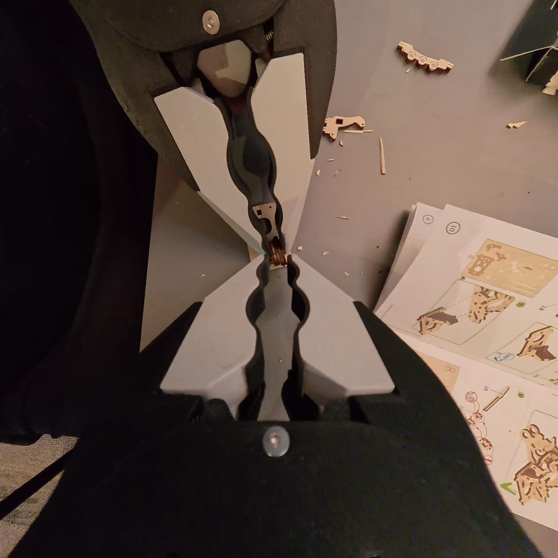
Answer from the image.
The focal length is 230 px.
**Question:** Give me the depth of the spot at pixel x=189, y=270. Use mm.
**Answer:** I'd say 178 millimetres.

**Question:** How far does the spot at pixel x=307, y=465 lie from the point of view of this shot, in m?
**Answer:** The depth is 0.046 metres.

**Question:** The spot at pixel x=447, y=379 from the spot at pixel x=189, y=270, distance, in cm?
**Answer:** About 20.1 centimetres, straight-line.

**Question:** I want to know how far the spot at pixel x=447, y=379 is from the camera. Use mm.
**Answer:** The spot at pixel x=447, y=379 sits about 162 millimetres away.

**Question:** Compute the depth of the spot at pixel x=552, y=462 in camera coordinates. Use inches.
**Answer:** I'd say 6.2 inches.

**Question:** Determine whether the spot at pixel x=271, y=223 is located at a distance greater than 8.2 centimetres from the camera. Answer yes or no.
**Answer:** yes

